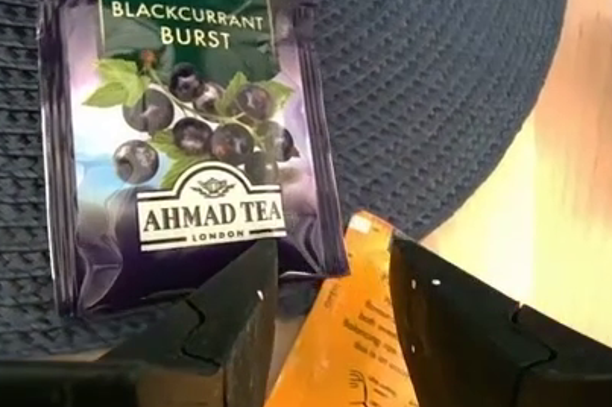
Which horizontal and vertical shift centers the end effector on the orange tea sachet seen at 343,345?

right 0.6 centimetres, down 2.0 centimetres

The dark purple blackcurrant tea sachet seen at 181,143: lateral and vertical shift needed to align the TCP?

left 3.1 centimetres, up 2.5 centimetres

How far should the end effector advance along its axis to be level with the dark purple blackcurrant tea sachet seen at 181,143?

0.9 centimetres

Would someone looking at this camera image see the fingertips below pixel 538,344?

no

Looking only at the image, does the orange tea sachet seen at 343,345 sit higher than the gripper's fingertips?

no

